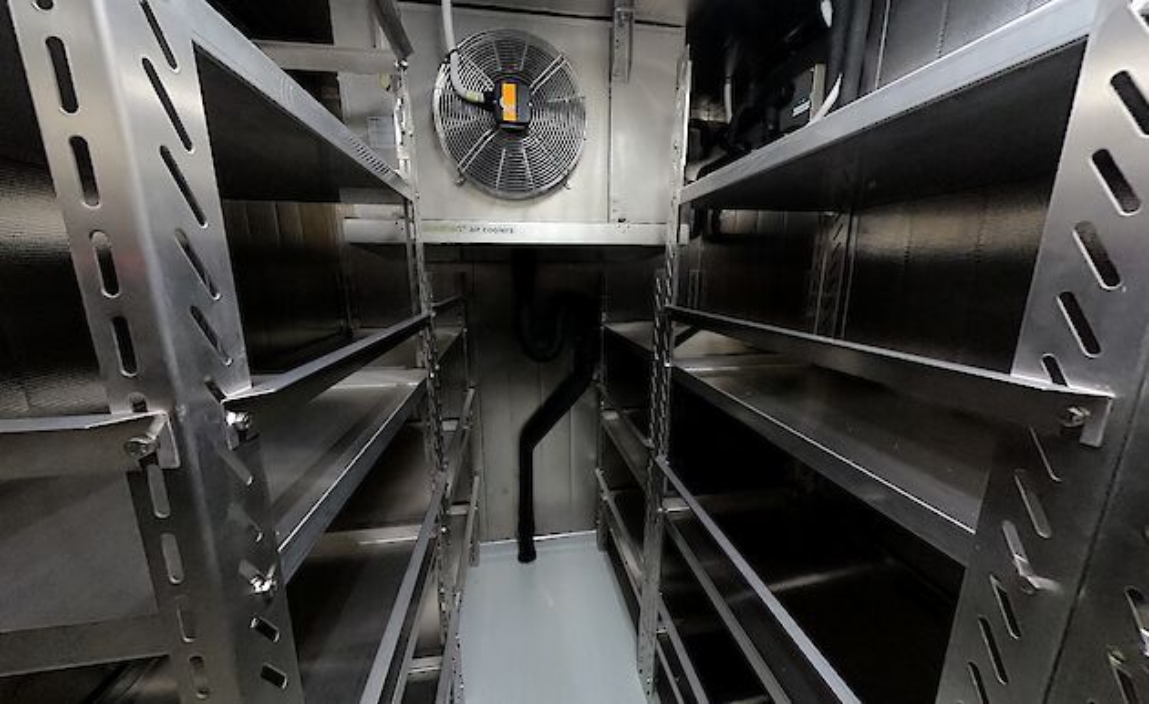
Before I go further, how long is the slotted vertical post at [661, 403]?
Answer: Approx. 2.00 m.
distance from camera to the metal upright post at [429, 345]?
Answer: Approx. 1.42 m.
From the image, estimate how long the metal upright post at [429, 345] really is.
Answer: Approx. 1.72 m.
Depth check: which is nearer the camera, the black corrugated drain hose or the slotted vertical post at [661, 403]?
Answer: The slotted vertical post.
